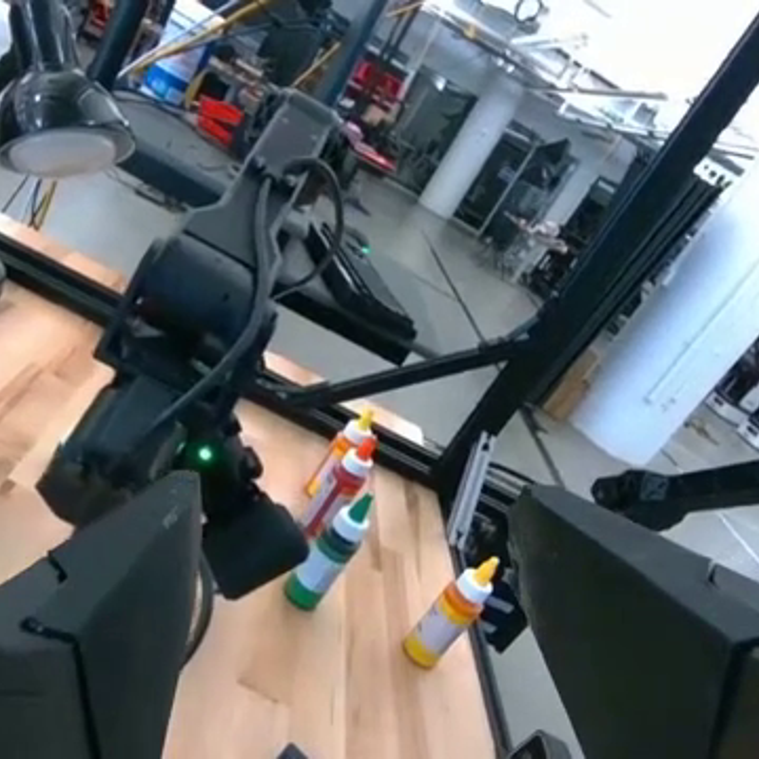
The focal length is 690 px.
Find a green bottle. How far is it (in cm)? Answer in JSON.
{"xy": [334, 547], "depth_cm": 54.6}
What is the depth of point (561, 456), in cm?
343.8
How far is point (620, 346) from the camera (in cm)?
367.3
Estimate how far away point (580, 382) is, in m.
3.786
